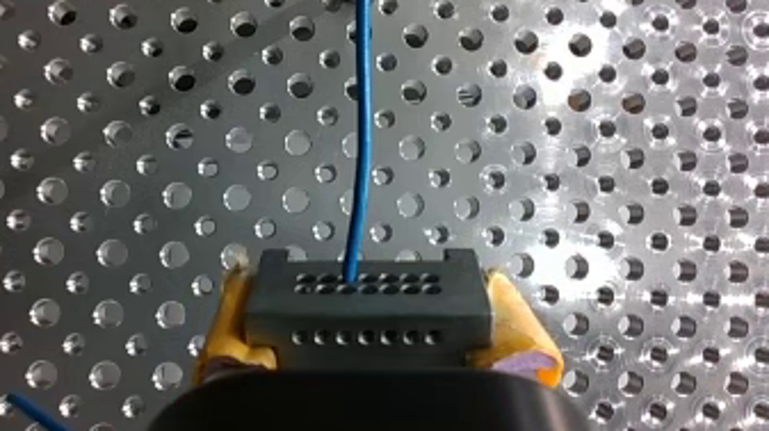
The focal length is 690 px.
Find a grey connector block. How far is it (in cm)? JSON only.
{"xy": [405, 320], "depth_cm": 11.6}
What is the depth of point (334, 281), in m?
0.124
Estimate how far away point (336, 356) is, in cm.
11.8
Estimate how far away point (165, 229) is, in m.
0.231
